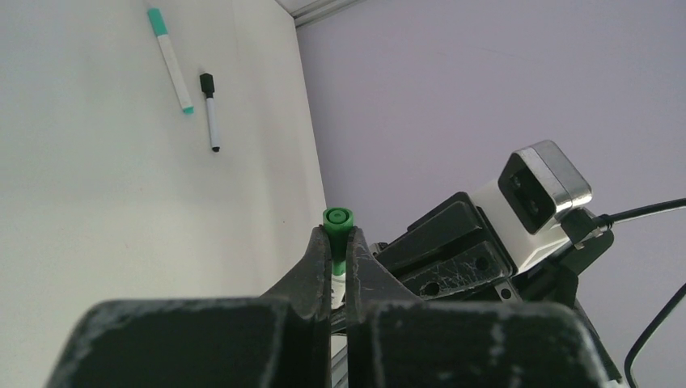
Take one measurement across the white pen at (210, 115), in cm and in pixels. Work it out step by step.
True span: about 10.5 cm
Opposite edges: (205, 73), (215, 152)
Apparent span = sqrt((215 - 205)^2 + (152 - 73)^2) = 80 px
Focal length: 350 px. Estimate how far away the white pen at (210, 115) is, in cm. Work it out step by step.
Distance from the camera = focal length * true span / apparent span = 350 * 10.5 / 80 = 45.9 cm
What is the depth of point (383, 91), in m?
0.740
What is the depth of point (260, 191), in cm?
52.2
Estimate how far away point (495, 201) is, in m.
0.221
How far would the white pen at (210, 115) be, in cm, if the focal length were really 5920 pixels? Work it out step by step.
Distance from the camera = focal length * true span / apparent span = 5920 * 10.5 / 80 = 777.0 cm
